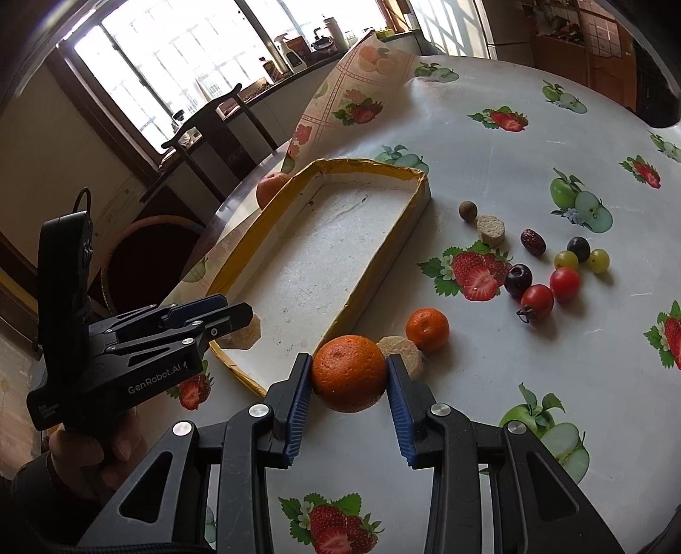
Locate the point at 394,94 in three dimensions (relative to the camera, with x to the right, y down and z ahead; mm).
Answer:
(88, -373, 384)

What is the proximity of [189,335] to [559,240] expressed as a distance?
335 millimetres

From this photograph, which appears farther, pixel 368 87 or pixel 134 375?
pixel 368 87

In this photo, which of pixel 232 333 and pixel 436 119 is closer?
pixel 232 333

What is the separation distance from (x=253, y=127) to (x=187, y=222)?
583 mm

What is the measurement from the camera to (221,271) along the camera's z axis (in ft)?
1.028

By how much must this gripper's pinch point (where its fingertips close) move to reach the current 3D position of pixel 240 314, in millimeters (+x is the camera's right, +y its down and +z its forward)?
(-81, -21, 55)

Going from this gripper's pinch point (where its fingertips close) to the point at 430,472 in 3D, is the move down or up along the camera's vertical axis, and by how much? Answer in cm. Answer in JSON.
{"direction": "down", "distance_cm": 9.7}

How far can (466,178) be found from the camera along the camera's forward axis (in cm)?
28.2

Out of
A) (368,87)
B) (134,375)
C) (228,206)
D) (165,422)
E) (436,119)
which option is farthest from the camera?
(228,206)

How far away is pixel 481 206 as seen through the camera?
0.262 metres

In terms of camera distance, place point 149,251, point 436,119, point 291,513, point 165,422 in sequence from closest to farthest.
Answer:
point 291,513
point 165,422
point 436,119
point 149,251

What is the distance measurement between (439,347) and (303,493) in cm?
17.4

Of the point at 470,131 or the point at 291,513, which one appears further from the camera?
the point at 470,131

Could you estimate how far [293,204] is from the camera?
366 millimetres

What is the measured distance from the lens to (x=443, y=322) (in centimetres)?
19.6

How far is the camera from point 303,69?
3.214ft

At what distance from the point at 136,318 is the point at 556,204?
1.412 ft

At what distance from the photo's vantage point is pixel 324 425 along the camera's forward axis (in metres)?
0.209

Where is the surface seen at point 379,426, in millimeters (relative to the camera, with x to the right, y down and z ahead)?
(26, 108, 192)

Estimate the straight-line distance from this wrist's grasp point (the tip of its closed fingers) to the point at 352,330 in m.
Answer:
0.123

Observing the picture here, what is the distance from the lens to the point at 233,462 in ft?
0.179

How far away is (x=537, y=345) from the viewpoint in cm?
17.2

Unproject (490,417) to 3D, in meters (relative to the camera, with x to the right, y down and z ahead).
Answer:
(0.108, 0.094, 0.161)

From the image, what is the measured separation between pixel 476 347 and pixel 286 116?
4.534 ft

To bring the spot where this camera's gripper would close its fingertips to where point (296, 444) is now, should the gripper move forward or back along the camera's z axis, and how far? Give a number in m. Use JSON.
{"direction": "back", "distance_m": 0.054}

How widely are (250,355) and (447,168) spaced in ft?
1.109
